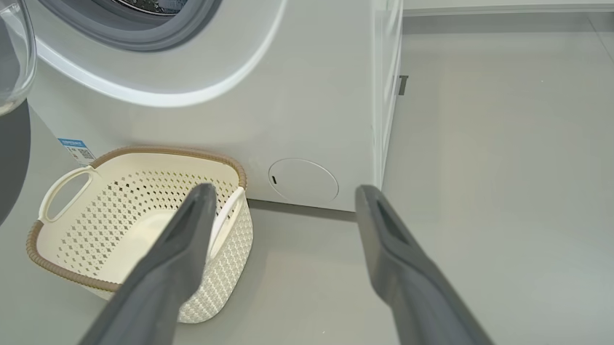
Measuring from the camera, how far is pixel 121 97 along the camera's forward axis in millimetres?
498

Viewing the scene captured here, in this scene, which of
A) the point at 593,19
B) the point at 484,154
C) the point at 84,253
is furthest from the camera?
the point at 593,19

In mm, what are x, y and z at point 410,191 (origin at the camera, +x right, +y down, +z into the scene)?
(171, 32, 619)

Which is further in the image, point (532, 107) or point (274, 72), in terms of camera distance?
point (532, 107)

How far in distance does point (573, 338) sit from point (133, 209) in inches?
25.54

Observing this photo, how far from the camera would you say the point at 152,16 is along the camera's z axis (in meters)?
0.476

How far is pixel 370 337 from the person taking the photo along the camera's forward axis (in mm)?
447

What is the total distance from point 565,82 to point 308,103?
638 mm

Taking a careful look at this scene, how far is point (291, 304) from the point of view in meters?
0.490

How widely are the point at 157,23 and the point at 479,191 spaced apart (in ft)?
1.754

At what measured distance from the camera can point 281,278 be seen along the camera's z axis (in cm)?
52.2

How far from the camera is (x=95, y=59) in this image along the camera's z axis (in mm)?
480

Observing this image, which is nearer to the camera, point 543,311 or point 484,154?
point 543,311

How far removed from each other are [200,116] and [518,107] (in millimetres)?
614

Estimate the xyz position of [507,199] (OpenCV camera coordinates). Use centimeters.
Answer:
(30.7, 4.2, 58.2)

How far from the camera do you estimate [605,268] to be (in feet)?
1.582

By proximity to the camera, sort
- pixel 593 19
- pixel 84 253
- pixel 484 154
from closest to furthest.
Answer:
pixel 84 253, pixel 484 154, pixel 593 19

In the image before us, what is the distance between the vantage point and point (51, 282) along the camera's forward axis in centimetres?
55.6

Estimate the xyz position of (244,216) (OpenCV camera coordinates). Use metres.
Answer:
(-0.087, 0.061, 0.491)

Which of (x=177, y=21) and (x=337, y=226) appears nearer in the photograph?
(x=177, y=21)

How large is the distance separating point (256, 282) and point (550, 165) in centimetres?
51.3

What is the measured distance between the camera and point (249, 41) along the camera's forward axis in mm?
412

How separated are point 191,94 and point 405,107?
47.6 centimetres
